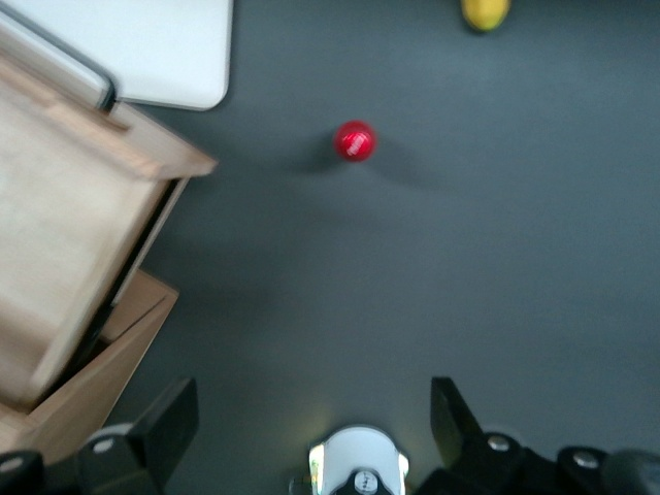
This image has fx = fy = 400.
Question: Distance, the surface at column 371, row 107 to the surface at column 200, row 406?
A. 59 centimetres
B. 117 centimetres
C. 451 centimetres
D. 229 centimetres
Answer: A

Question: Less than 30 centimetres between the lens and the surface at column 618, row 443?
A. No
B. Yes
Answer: A

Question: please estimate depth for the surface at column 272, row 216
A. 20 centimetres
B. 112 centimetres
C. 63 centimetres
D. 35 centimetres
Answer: C

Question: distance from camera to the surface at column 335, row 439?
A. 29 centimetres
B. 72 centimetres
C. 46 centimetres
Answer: B

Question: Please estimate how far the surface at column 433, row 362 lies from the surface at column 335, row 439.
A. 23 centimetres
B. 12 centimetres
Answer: A

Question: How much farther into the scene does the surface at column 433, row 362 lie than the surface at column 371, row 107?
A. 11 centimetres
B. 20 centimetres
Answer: A

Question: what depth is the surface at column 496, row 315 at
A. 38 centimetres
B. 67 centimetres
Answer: B

